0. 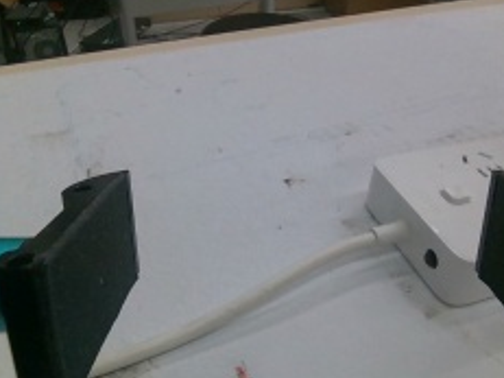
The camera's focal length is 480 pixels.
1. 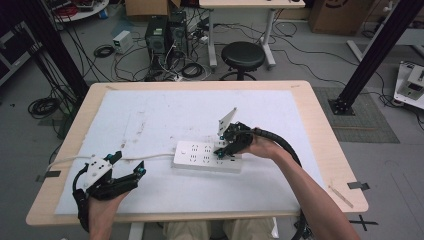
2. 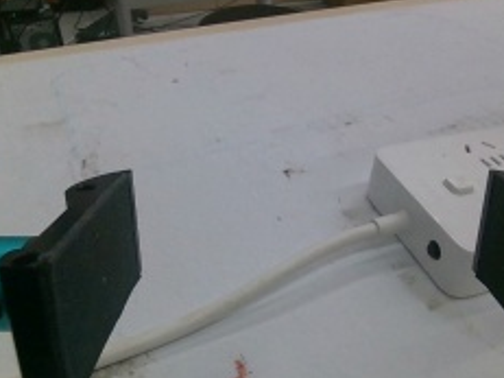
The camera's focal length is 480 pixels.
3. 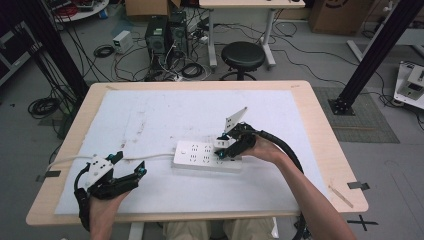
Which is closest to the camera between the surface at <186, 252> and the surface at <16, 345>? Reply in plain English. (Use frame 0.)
The surface at <16, 345> is the nearer one.
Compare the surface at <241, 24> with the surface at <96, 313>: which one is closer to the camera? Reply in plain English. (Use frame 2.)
The surface at <96, 313> is closer to the camera.
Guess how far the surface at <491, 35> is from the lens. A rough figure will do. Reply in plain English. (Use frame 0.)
Roughly 51 centimetres from the viewpoint.
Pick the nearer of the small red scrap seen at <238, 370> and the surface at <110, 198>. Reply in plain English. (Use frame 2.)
The surface at <110, 198> is in front.
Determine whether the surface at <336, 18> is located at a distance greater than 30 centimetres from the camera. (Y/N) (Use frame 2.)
Y.
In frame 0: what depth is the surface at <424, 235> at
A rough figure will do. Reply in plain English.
Approximately 22 centimetres.
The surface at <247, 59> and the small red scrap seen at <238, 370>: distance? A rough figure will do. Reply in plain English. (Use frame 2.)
31 centimetres
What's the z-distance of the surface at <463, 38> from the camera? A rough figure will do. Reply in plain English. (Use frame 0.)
Depth: 51 centimetres.
